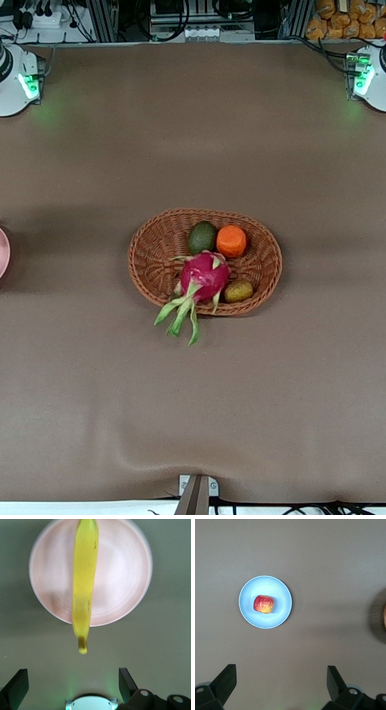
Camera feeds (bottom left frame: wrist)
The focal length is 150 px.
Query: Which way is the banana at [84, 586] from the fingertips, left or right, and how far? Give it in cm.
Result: 1.3 centimetres to the right
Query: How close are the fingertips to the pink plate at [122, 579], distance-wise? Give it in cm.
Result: Roughly 17.9 centimetres
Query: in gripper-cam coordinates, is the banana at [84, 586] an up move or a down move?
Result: Up
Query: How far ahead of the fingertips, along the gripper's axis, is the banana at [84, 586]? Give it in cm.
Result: Roughly 9.7 centimetres
